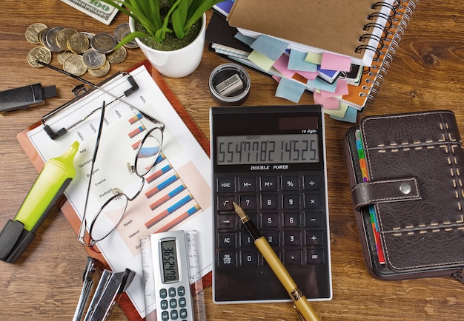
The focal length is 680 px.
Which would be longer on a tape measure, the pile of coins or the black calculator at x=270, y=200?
the black calculator
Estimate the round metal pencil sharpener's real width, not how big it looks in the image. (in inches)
1.6 in
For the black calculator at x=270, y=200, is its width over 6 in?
no
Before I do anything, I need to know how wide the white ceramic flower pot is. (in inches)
2.5 in
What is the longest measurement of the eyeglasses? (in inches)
5.4 in
